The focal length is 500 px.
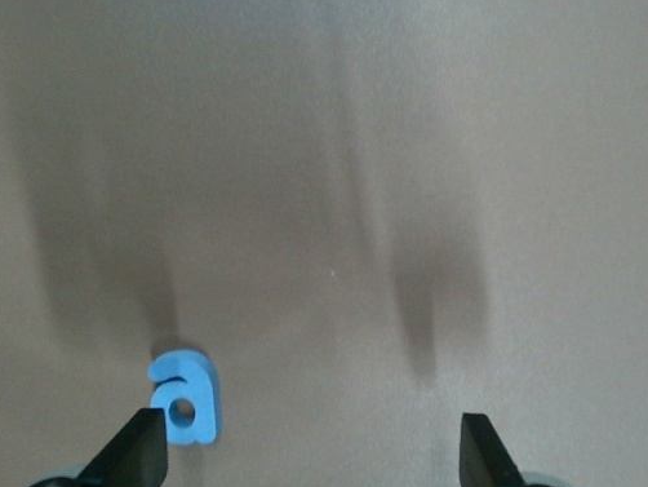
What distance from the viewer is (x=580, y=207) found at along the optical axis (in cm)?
17.1

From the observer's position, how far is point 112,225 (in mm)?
184

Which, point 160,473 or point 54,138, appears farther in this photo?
point 54,138

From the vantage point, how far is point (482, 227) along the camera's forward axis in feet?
0.573

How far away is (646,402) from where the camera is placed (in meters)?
0.176

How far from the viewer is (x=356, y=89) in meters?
0.174

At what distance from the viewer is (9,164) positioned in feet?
0.607

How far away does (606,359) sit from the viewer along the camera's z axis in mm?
175

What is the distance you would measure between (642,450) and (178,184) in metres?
0.195

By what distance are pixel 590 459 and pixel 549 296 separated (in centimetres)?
6.4

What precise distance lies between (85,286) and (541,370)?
0.170m

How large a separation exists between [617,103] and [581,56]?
2.1 cm

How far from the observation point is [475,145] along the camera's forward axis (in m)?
0.172

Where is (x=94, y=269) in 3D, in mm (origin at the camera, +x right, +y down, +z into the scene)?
(-84, 9, 186)

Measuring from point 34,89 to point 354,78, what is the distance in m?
0.114

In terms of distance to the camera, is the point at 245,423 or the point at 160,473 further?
the point at 245,423

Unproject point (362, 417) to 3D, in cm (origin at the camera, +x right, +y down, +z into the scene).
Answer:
(1.4, 6.4, 18.4)

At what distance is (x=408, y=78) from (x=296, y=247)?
7.1 centimetres

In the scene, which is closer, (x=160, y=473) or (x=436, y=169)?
(x=160, y=473)

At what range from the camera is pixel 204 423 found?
18.2cm

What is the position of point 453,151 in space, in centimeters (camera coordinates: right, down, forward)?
(4.5, -3.2, 17.3)
